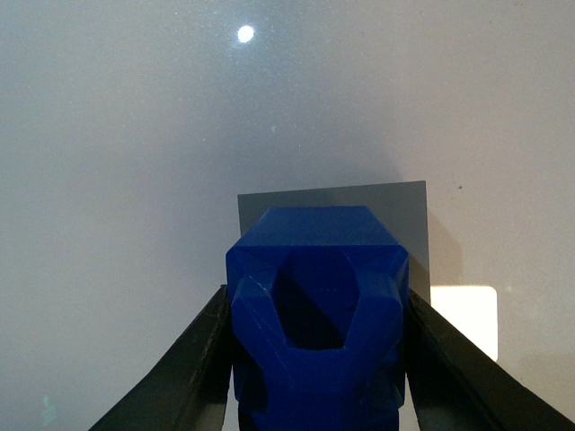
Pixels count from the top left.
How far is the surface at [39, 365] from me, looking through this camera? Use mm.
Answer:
roughly 308 mm
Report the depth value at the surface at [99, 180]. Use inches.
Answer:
roughly 11.2 in
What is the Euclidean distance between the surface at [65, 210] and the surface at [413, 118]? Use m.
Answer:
roughly 0.278 m
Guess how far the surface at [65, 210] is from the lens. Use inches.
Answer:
roughly 11.5 in
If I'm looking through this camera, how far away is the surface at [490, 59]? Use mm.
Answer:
roughly 219 mm
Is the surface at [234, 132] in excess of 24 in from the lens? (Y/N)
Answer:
N
